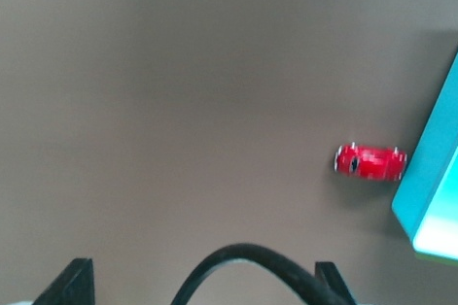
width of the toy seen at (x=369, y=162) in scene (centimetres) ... 4.2
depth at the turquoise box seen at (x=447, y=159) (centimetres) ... 41.3
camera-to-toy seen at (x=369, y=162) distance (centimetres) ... 47.7
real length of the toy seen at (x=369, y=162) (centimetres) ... 8.8
